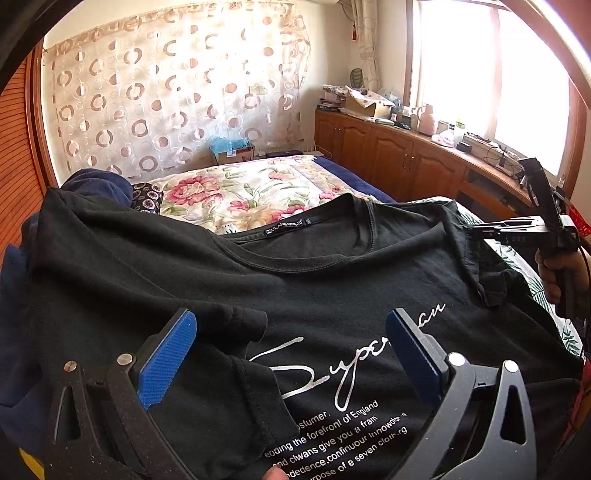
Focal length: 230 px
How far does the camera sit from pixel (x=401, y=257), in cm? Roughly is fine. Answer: About 24 cm.
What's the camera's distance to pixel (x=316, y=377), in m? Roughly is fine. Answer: About 0.14 m.
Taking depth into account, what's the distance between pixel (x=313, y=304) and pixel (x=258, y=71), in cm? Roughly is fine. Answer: About 191 cm.
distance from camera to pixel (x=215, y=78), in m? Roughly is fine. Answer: About 1.31 m.
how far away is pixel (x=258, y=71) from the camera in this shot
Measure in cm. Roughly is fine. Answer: About 140 cm.
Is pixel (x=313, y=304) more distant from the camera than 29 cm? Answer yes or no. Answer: No.
